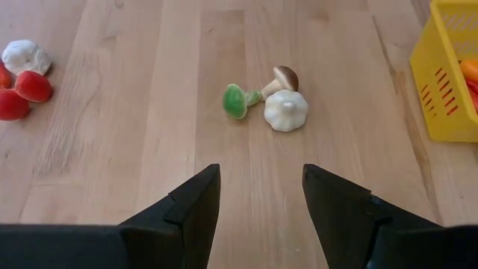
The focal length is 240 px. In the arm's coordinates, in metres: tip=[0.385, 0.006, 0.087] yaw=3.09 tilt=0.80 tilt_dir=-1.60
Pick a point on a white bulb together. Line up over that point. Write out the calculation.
White bulb together: at (280, 104)
Going straight down, the gripper lands at: (257, 211)
Gap right in the picture ~ 0.020 m
Gap up in the picture ~ 0.079 m
Picture right, in the arm's axes = (cos(yaw), sin(yaw)) = (cos(3.09), sin(3.09)) = (-0.999, 0.052)
Picture up, in the arm's axes = (-sin(yaw), cos(yaw)) = (-0.052, -0.999)
Move = gap right * picture right + gap up * picture up = 0.020 * (-0.999, 0.052) + 0.079 * (-0.052, -0.999) = (-0.024, -0.078) m
Goal = tip + move = (0.385, 0.006) + (-0.024, -0.078) = (0.361, -0.072) m
Distance to move = sqrt((-0.024)**2 + (-0.078)**2) = 0.082 m
Lined up before the move (within 0.02 m)? 0.082 >= 0.02, so no
